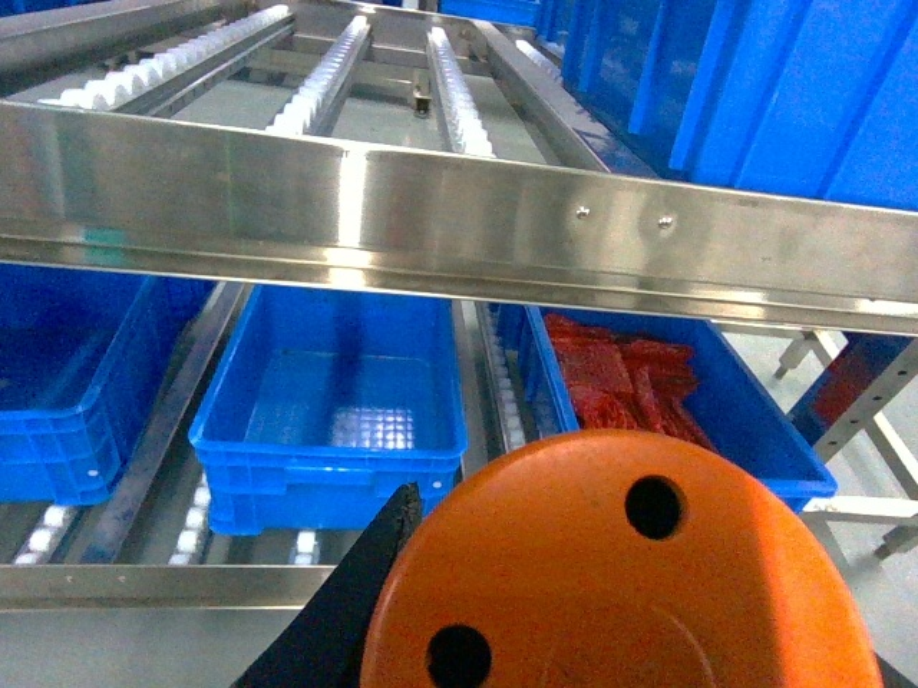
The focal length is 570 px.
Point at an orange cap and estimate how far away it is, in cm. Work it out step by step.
Pixel: (603, 575)
Edge pixels: (398, 558), (829, 558)
Span in pixels = 829 - 398 = 431 px
True span ≈ 5.3 cm
Depth = focal length * true span / span in pixels = 570 * 5.3 / 431 = 7.0 cm
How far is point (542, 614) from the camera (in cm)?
6.6
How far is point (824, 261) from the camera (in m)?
0.378
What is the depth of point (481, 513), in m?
0.070
